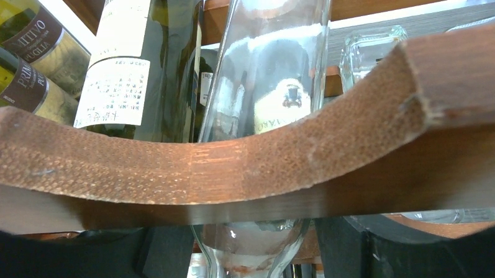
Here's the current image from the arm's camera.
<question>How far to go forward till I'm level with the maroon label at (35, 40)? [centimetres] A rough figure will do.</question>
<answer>17 cm</answer>
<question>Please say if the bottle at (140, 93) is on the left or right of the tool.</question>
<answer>left</answer>
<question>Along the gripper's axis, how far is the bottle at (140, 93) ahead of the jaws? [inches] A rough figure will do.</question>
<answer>2 in</answer>
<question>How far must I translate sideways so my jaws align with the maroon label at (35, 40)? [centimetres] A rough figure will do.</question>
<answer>left by 22 cm</answer>
